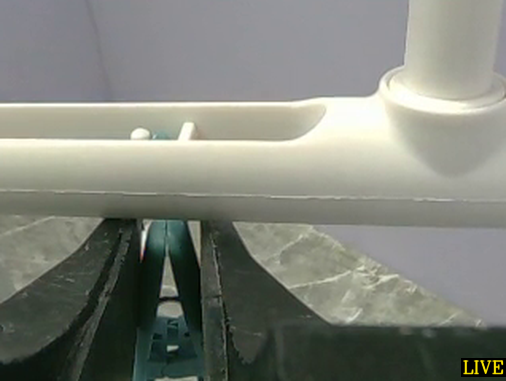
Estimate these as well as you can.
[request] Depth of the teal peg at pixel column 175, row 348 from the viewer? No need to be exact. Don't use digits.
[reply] Thirteen centimetres.
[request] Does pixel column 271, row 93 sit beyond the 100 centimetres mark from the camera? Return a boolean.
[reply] False
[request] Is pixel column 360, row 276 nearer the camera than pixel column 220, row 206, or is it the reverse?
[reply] Pixel column 220, row 206.
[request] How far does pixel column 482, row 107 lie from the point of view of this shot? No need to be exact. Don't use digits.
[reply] Ten centimetres.
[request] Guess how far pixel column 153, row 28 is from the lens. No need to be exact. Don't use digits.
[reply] Seventy-two centimetres.
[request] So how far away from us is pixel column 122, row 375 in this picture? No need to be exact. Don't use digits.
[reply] Ten centimetres.
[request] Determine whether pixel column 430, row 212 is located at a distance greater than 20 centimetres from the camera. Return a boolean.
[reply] False
